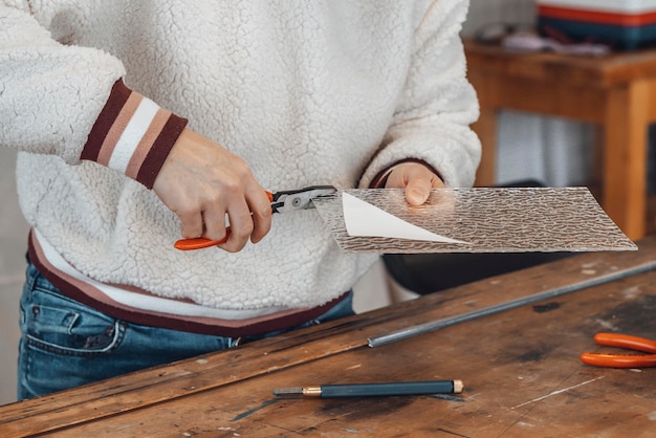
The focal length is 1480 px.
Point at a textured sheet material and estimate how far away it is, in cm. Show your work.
Position in the image: (484, 222)
Endpoints: (324, 219), (635, 247)
Size in the image = sqrt((635 - 324)^2 + (247 - 219)^2) = 312 px
Physical size ≈ 31.7 cm
Distance = focal length * physical size / size in the image = 1480 * 31.7 / 312 = 150.4 cm
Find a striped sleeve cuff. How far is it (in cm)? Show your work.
Position in the image: (133, 135)
Endpoints: (93, 125), (172, 146)
Size in the image = sqrt((172 - 93)^2 + (146 - 125)^2) = 82 px
Physical size ≈ 7.8 cm
Distance = focal length * physical size / size in the image = 1480 * 7.8 / 82 = 140.8 cm
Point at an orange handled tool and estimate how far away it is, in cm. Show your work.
Position in the image: (278, 206)
Endpoints: (177, 248), (330, 185)
Size in the image = sqrt((330 - 177)^2 + (248 - 185)^2) = 165 px
Physical size ≈ 17.3 cm
Distance = focal length * physical size / size in the image = 1480 * 17.3 / 165 = 155.2 cm
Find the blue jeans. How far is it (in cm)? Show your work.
Position in the image: (100, 342)
Endpoints: (21, 342), (351, 313)
Size in the image = sqrt((351 - 21)^2 + (342 - 313)^2) = 331 px
Physical size ≈ 36.8 cm
Distance = focal length * physical size / size in the image = 1480 * 36.8 / 331 = 164.5 cm
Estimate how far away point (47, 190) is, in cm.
162.7
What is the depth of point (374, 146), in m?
1.748
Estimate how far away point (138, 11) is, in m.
1.552
